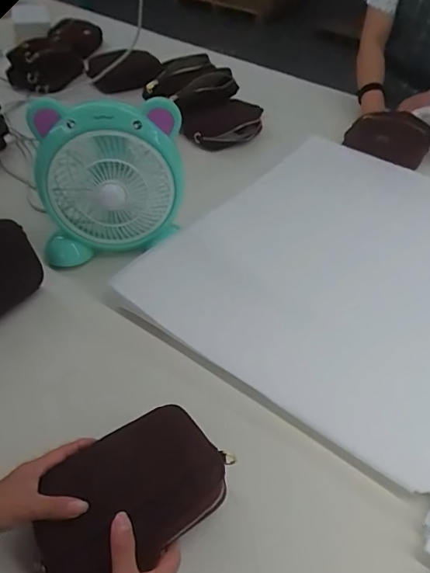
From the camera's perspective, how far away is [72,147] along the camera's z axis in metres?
0.686

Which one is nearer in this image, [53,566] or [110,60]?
[53,566]

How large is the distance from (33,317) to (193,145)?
1.783 ft

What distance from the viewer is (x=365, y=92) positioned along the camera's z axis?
3.559 feet

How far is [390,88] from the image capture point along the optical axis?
3.671 feet

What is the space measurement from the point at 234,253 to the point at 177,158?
22.0cm

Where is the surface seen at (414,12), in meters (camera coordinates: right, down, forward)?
(0.467, -0.644, 1.056)

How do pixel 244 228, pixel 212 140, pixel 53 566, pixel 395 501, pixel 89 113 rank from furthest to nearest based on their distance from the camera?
pixel 212 140 → pixel 244 228 → pixel 89 113 → pixel 395 501 → pixel 53 566

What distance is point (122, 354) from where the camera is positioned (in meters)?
0.680

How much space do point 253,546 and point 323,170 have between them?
71.9 centimetres

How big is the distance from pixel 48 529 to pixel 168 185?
505 mm

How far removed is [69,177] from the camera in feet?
2.362

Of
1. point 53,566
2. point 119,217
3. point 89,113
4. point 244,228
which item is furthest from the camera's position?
point 244,228

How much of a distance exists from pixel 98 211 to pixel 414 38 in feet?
2.918

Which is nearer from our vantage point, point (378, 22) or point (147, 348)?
point (147, 348)

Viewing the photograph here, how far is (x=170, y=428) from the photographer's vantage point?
0.520 metres

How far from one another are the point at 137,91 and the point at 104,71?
91 mm

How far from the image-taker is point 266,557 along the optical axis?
540 millimetres

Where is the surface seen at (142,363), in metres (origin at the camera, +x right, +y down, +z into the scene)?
(-0.108, 0.115, 0.671)

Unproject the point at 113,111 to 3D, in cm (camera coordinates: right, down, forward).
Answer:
(-14.2, -24.6, 63.2)

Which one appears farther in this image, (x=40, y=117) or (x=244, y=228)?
(x=244, y=228)

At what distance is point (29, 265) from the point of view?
71.4cm

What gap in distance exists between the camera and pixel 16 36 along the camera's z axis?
1.216 m
